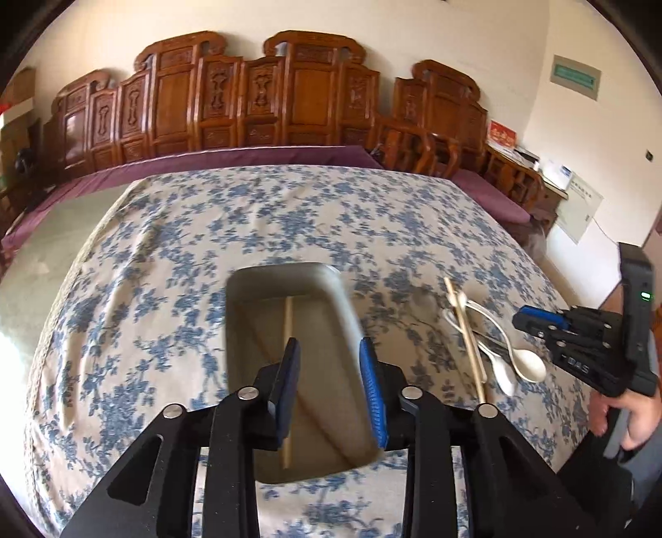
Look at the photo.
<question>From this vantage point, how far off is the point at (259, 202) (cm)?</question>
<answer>Approximately 46.4 cm.</answer>
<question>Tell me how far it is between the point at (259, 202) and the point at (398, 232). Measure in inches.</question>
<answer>Approximately 10.7 in.</answer>
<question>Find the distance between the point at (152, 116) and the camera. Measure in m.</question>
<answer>Approximately 0.839 m.</answer>
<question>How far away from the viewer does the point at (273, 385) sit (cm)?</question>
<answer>Approximately 9.0 cm.</answer>
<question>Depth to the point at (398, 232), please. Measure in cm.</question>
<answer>Approximately 45.4 cm.</answer>
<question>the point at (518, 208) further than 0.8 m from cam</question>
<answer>Yes.</answer>
